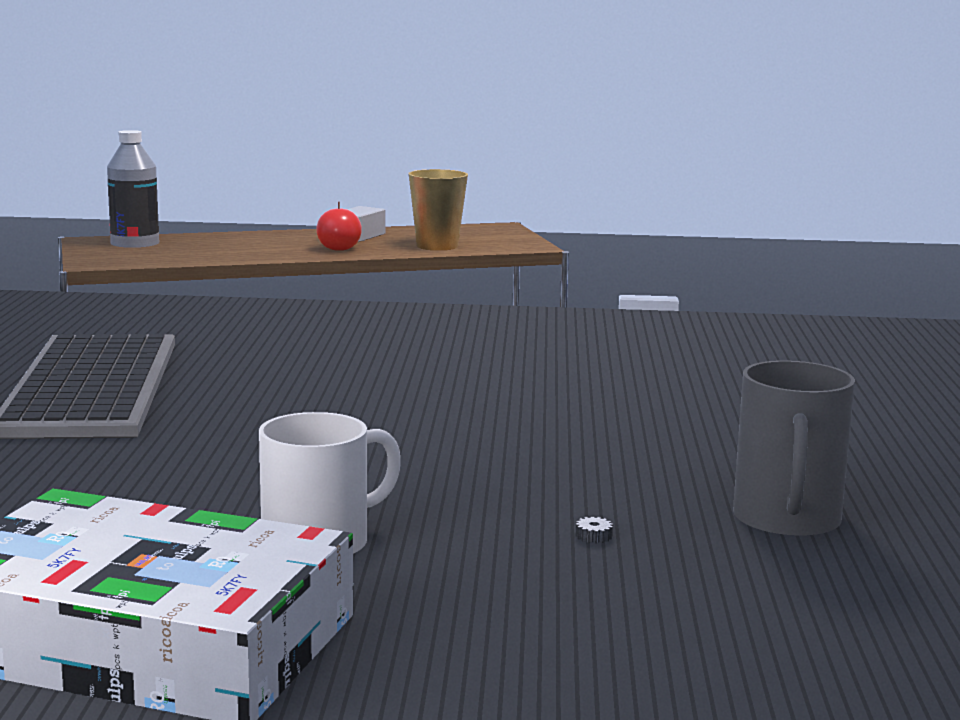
Question: How long would a straight line from the keyboard at (x=87, y=387) to the gear at (x=594, y=530) be?
Options: 55.0 cm | 118.9 cm | 25.4 cm
Answer: 55.0 cm

Question: depth of the keyboard at (x=87, y=387)
Options: 209.7 cm | 138.9 cm
Answer: 138.9 cm

Question: Is point (x=452, y=505) nearer to the point the photo was taken from than point (x=71, y=496)?
Options: No | Yes
Answer: No

Question: I'd like the distance from the camera to the gear at (x=594, y=530).
Options: 109.8 cm | 69.2 cm
Answer: 109.8 cm

Question: What's the depth to point (x=141, y=556)?
Options: 48.0 cm | 91.6 cm
Answer: 91.6 cm

Question: What depth would a depth sensor at the camera report for point (x=311, y=488)?
Options: 104.3 cm | 52.0 cm
Answer: 104.3 cm

